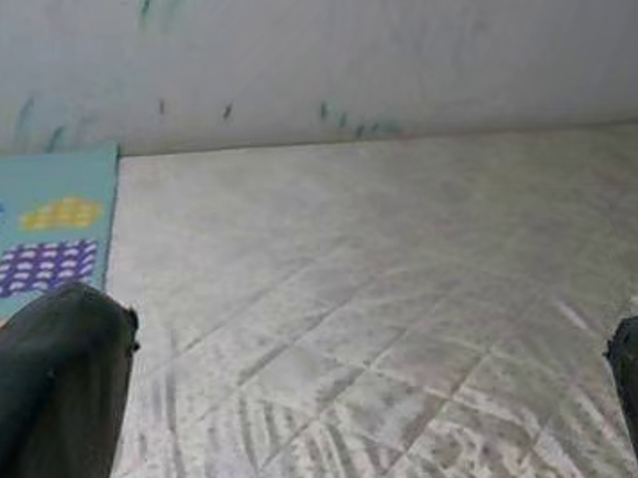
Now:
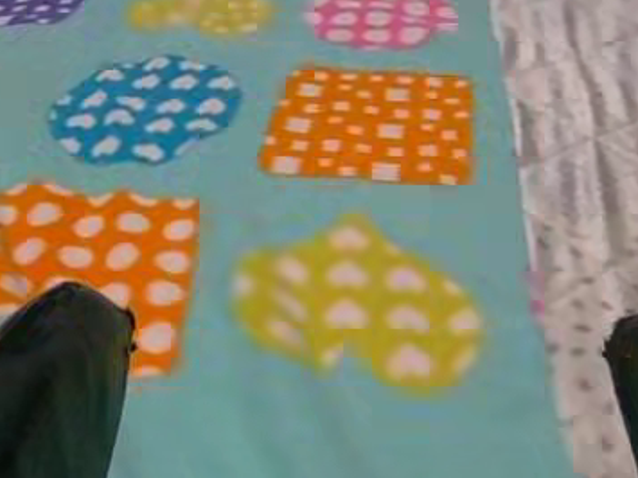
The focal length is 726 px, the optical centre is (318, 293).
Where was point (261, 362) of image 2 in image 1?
out of view
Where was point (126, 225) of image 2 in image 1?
out of view
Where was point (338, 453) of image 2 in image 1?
out of view
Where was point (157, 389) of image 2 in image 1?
out of view
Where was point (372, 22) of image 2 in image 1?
out of view
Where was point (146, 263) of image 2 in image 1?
out of view
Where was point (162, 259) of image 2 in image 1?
out of view
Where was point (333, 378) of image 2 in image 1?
out of view
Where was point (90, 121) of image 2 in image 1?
out of view
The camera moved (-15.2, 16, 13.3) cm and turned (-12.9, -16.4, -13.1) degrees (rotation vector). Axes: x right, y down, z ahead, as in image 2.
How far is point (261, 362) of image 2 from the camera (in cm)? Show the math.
Match in image 1: out of view, so can't triangulate
Estimated depth: about 33.9 cm
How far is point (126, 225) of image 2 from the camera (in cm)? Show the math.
Match in image 1: out of view, so can't triangulate
Estimated depth: about 41.2 cm
